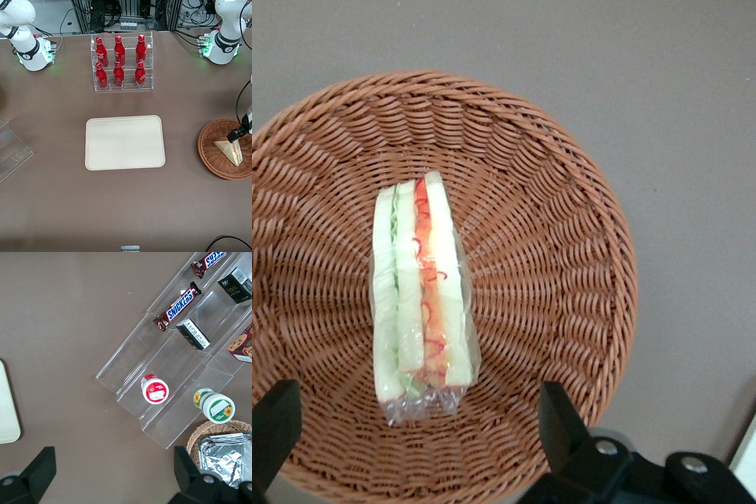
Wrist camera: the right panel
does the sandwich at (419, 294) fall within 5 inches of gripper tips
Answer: Yes
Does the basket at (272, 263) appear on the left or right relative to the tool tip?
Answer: Left
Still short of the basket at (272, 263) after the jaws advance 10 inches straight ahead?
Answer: No
